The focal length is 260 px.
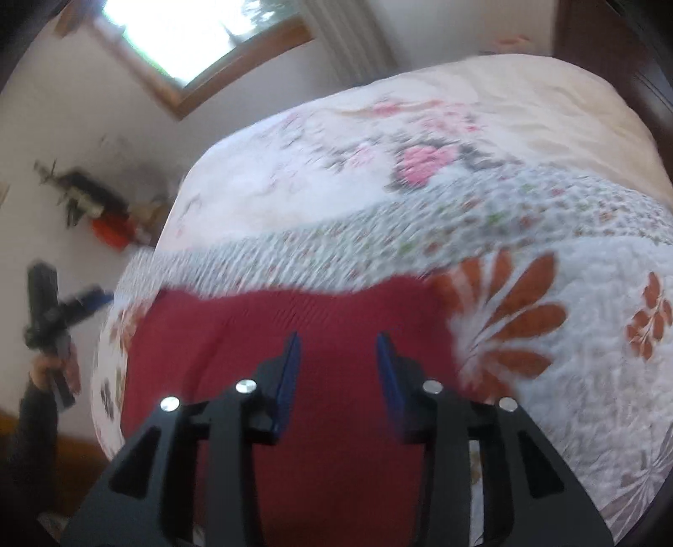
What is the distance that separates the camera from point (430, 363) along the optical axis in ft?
0.56

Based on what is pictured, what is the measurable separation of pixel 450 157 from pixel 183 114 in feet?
6.50

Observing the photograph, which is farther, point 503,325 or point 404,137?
point 404,137

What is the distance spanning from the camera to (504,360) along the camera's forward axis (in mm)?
170

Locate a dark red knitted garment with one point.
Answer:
[328,378]

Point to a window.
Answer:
(189,38)

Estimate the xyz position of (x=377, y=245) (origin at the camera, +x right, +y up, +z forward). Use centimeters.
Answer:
(4.4, 3.2, 29.1)

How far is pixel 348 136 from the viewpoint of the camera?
68.7 centimetres

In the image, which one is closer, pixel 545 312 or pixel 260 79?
pixel 545 312

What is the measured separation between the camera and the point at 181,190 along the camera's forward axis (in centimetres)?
112.9

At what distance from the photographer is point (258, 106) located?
4.680 ft

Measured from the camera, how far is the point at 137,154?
5.444 feet

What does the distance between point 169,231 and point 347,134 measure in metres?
0.89

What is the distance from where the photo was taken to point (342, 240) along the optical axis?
0.36 meters

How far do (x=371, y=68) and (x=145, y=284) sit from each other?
1.47 m

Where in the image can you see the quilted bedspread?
(568, 378)

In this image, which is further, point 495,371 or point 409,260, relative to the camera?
point 409,260

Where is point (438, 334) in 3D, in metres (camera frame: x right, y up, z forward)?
(0.076, -0.047, 0.183)

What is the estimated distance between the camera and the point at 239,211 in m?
0.76

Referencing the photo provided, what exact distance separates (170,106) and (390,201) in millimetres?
2047
